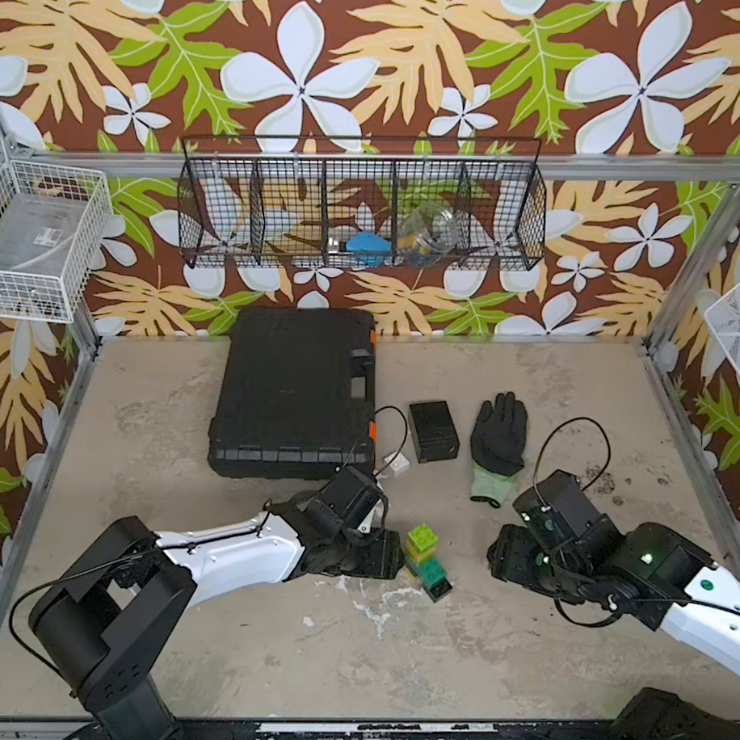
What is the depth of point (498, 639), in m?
0.858
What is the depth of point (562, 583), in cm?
62.2
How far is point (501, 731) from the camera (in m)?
0.783
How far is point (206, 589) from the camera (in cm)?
52.3
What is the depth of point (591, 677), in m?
0.825
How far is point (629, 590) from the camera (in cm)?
51.8
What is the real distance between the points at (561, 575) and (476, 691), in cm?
29.3
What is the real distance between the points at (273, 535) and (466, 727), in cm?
41.3
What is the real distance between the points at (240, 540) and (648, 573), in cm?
37.1
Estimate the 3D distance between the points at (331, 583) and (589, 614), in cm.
38.8
